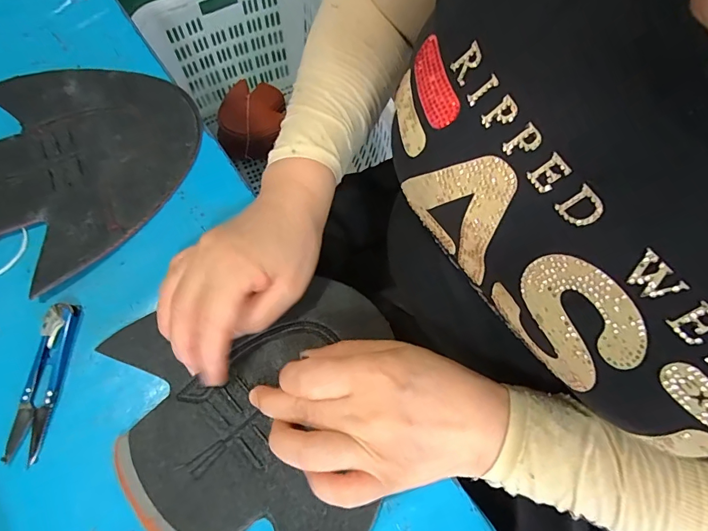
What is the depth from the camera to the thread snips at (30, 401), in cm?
27.3
